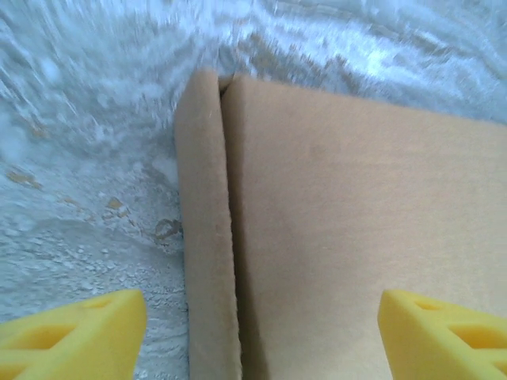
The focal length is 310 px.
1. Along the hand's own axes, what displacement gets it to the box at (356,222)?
right: 3.8 cm; up: 0.7 cm; forward: 3.8 cm
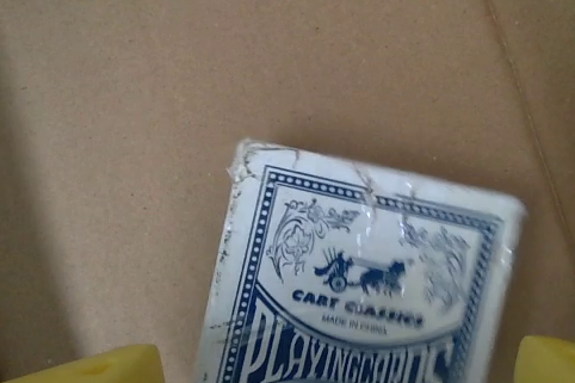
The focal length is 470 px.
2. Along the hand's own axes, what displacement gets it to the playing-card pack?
right: 0.4 cm; up: 0.8 cm; forward: 1.2 cm
